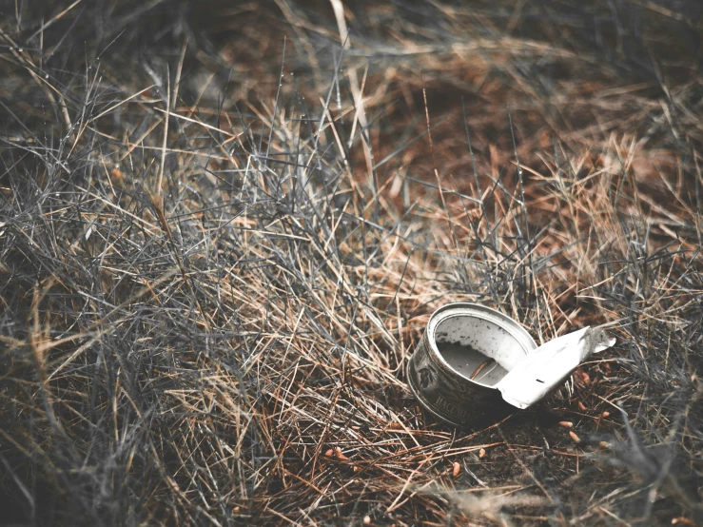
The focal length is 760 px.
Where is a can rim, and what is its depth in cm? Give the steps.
Position in the image: (483, 316)
Edges: (427, 336), (526, 330)
Span in pixels = sqrt((526 - 427)^2 + (336 - 330)^2) = 99 px
Physical span ≈ 6.9 cm
Depth = focal length * physical span / span in pixels = 760 * 6.9 / 99 = 53.0 cm
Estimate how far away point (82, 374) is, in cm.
51.6
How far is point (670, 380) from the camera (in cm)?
48.9
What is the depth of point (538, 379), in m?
0.480
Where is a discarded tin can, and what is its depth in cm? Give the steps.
Position in the image: (489, 363)
Edges: (407, 373), (613, 342)
Span in pixels = sqrt((613 - 407)^2 + (373 - 342)^2) = 208 px
Physical span ≈ 13.9 cm
Depth = focal length * physical span / span in pixels = 760 * 13.9 / 208 = 50.8 cm
